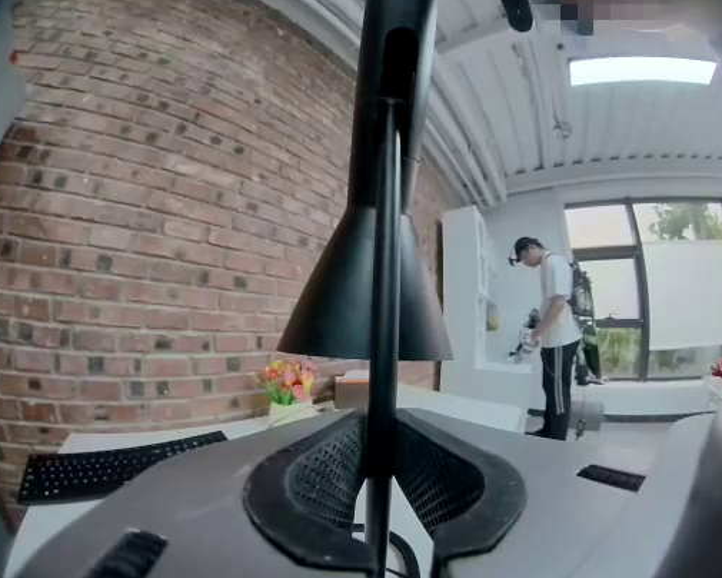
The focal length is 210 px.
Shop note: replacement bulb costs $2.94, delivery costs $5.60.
Prompt: What is the true 3D distance from the spot at pixel [236, 339] to the stem near [382, 368]?
Response: 59.4 cm

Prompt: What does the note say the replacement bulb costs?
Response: It costs $2.94.

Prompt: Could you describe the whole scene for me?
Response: This is a bright room with a brick wall on one side, large windows at the back and white furniture. A black cone-shaped object on a pole fills the middle of the view, with a gripper's dark pads on either side of it, and a keyboard and colorful flowers sit on a white surface. In the background, someone in a cap, white top and dark pants stands looking down.

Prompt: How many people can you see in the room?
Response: There is one person in the room.

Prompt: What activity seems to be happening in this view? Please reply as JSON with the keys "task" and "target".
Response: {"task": "reaching toward or around an object with the gripper", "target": "black desk lamp"}

